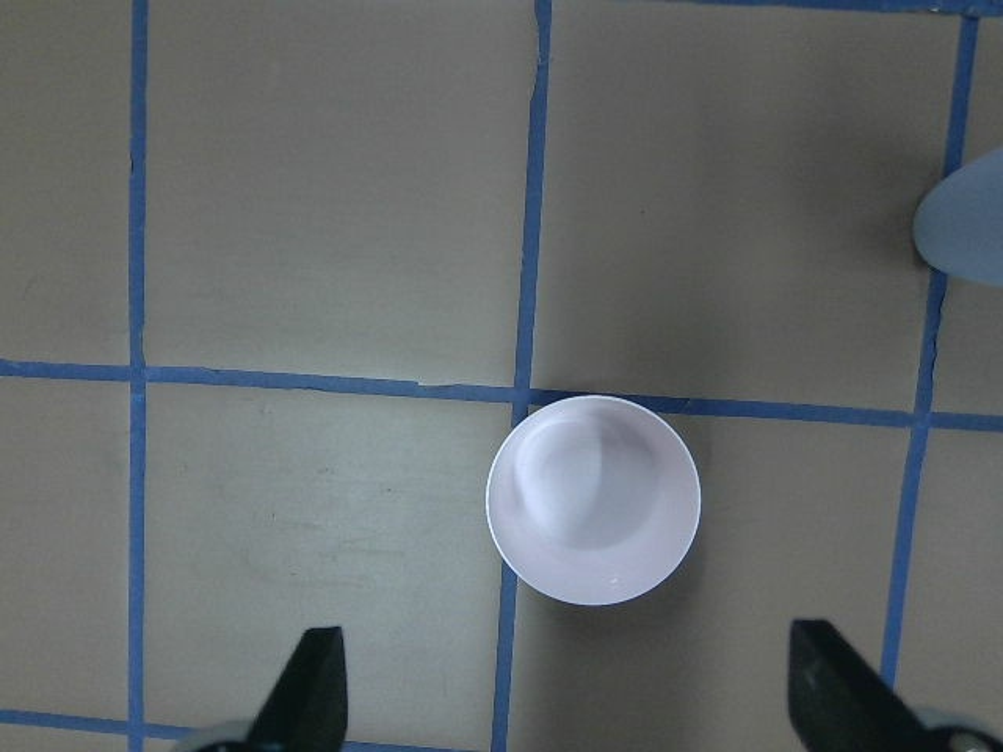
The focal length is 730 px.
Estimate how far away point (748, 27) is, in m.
0.42
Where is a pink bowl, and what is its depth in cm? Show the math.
Pixel: (591, 498)
Edge pixels: (486, 500), (701, 500)
Apparent size = 701 - 486 = 215 px
Actual size ~ 12.1 cm
Depth = focal length * actual size / apparent size = 730 * 12.1 / 215 = 41.1 cm
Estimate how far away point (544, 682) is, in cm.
46.5
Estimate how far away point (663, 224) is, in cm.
43.1
